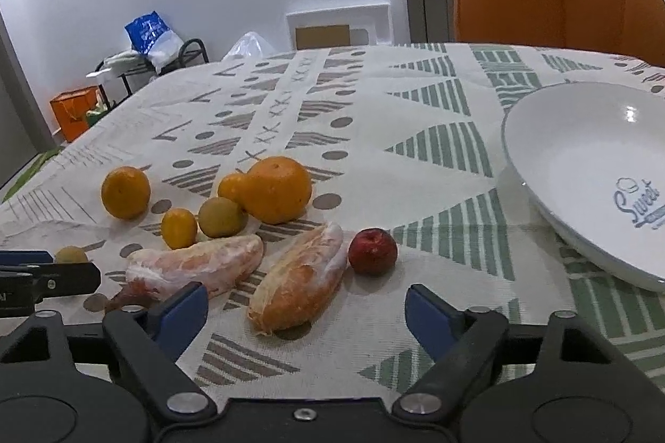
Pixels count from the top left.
Would the small red fruit go between two walls 2in apart? yes
Kindly provide the distance between the small red fruit located at [372, 251] and the peeled citrus segment located at [299, 276]. 1.5in
depth of the white plate 8.1in
